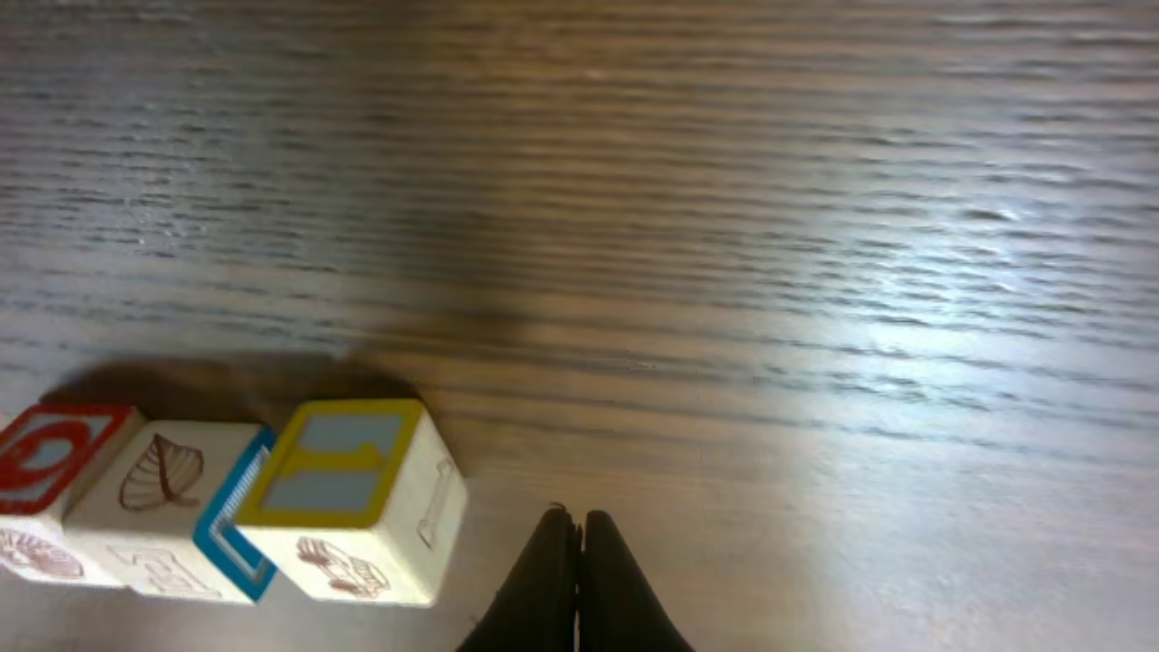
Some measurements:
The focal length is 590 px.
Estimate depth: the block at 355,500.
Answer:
The depth is 4.2 in.
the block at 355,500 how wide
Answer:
Maybe 1.7 in.
